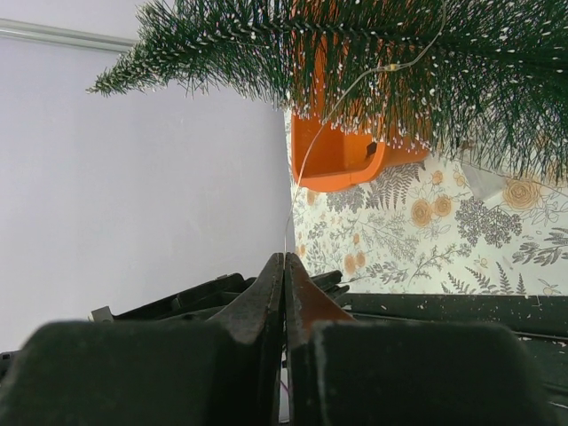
Is the orange tub @ <337, 163> nearer than 40 in to the camera or not? Answer: Yes
Find out if the tree @ <400, 52> is farther than 4 in from the camera Answer: Yes
Let me check the distance from the tree @ <400, 52> to the orange tub @ <337, 163>. Answer: 20.2 in
Tell which is farther away: the point at <477, 240> or the point at <278, 158>. Answer: The point at <278, 158>
